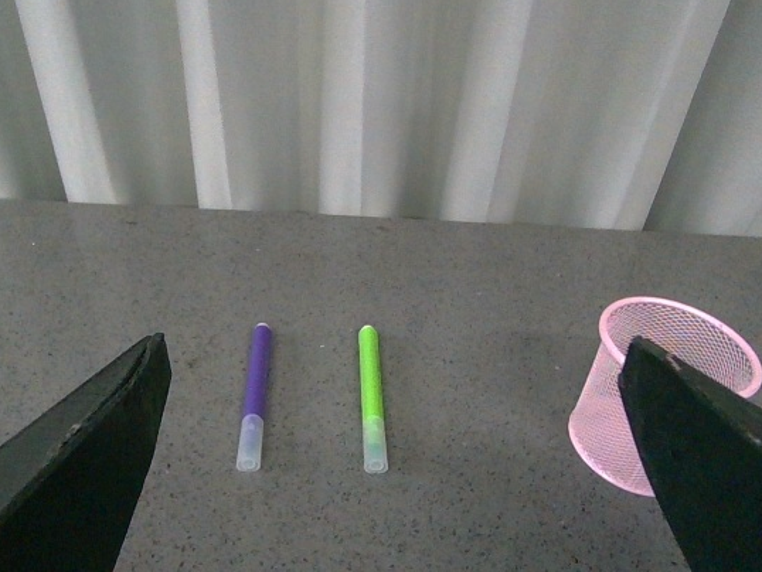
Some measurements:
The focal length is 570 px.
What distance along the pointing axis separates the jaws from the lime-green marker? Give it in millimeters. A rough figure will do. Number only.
256
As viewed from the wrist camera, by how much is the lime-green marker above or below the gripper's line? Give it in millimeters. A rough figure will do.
down: 237
